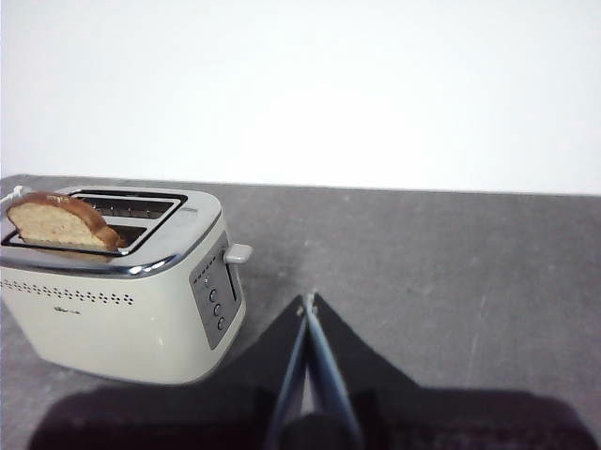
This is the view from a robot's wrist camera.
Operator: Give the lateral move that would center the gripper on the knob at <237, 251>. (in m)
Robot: Roughly 0.077 m left for the knob at <237, 251>.
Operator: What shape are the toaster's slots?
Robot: Long and rectangular
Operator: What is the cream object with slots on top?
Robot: A toaster
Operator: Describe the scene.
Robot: A cream toaster with a silver top sits at the left on a dark grey surface, with a slice of bread sticking out of one slot. The wall behind is plain and bright white. Dark, blurry gripper fingers show at the bottom, and the rest of the surface is empty.
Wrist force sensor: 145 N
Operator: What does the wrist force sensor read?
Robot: 145 N
